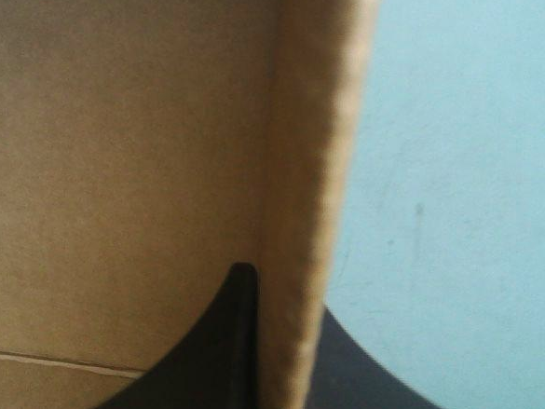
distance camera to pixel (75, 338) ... 19.8cm
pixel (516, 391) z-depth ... 36.2cm
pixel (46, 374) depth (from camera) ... 20.3cm
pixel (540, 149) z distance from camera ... 40.5cm
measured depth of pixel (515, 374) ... 36.4cm
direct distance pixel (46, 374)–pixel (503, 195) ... 35.6cm
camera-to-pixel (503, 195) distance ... 39.2cm
